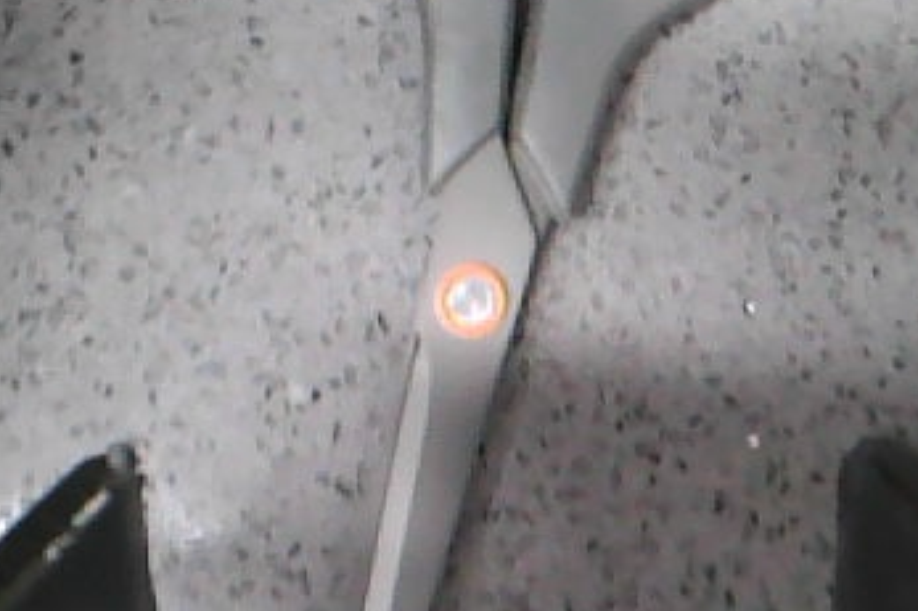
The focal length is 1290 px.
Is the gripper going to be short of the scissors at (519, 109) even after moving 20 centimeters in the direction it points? no
